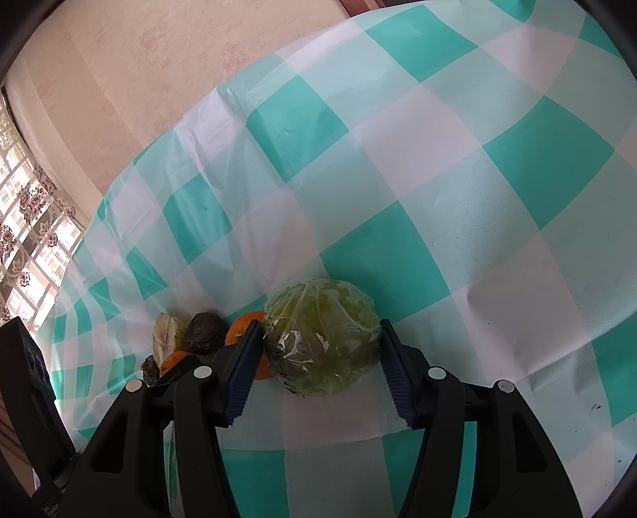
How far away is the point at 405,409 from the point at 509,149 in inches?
5.12

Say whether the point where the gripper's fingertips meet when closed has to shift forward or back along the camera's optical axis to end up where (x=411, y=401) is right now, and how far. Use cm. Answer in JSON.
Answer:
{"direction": "back", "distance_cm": 6.3}

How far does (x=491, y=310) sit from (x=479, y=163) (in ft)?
0.244

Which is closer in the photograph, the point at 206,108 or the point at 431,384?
the point at 431,384

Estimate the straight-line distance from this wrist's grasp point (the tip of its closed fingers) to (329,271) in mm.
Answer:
36

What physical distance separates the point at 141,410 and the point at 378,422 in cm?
10.5

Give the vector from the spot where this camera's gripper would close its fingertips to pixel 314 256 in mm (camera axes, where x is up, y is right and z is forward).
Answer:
(41, -5, 24)

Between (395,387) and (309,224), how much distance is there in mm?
109

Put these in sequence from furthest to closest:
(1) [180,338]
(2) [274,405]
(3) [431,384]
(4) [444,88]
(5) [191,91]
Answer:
(5) [191,91] → (1) [180,338] → (2) [274,405] → (4) [444,88] → (3) [431,384]

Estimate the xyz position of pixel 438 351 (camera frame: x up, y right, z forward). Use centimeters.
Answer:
(-4.3, 5.9, 10.7)

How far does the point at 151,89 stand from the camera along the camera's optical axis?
17.99 inches

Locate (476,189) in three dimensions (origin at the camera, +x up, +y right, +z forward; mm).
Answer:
(38, 79, 102)

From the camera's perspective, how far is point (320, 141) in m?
0.146

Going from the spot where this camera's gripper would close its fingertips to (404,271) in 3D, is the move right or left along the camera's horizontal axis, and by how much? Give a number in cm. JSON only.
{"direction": "right", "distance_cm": 4.3}

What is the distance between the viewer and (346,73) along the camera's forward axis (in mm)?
123

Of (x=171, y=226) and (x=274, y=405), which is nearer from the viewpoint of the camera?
(x=274, y=405)

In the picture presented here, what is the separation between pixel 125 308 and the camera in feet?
0.776

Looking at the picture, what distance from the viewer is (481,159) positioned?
0.323 ft

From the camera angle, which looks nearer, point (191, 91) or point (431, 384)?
point (431, 384)

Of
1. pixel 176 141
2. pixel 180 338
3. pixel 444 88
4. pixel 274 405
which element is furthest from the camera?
pixel 180 338

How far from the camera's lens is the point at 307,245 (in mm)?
157

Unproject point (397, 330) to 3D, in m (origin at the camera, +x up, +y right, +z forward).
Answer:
(-0.036, 0.042, 0.125)

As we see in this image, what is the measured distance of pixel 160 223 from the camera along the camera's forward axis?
18.8cm

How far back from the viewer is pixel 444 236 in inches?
4.46

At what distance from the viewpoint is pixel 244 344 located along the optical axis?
9.5 centimetres

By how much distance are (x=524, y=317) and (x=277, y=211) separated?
16.1cm
